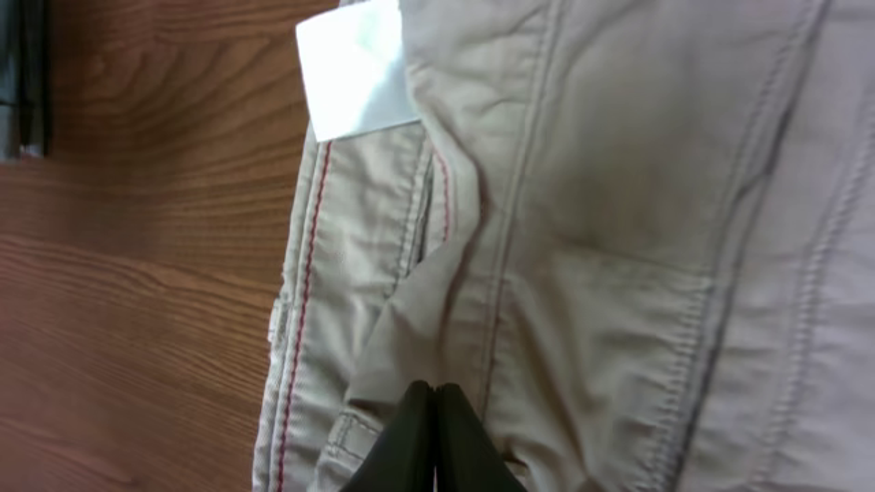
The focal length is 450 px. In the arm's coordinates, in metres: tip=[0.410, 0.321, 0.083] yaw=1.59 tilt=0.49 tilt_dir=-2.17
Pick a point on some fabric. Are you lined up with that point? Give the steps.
Fabric: pixel (581, 250)
Spot straight below the gripper: (519, 306)
Error right in the picture ≈ 0.021 m
Error up in the picture ≈ 0.023 m
Picture right, in the arm's axes = (cos(yaw), sin(yaw)) = (cos(1.59), sin(1.59)) = (-0.019, 1.000)
Picture up, in the arm's axes = (-sin(yaw), cos(yaw)) = (-1.000, -0.019)
Move = error right × picture right + error up × picture up = 0.021 × (-0.019, 1.000) + 0.023 × (-1.000, -0.019) = (-0.023, 0.021) m
New position = tip + move = (0.410, 0.321) + (-0.023, 0.021) = (0.387, 0.342) m
Distance to move = √((-0.023)² + 0.021²) = 0.031 m
Lined up (within 0.02 m)? 0.031 ≥ 0.02, so no
